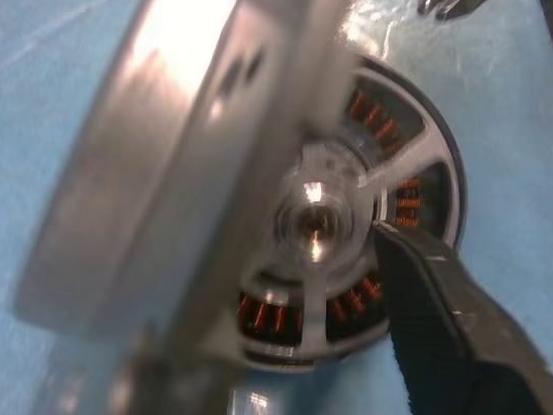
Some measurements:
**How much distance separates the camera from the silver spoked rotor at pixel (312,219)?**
10.6 cm.

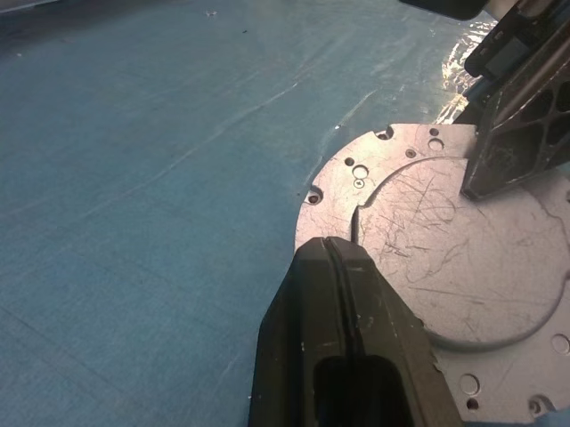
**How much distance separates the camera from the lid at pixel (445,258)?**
9.9 cm.

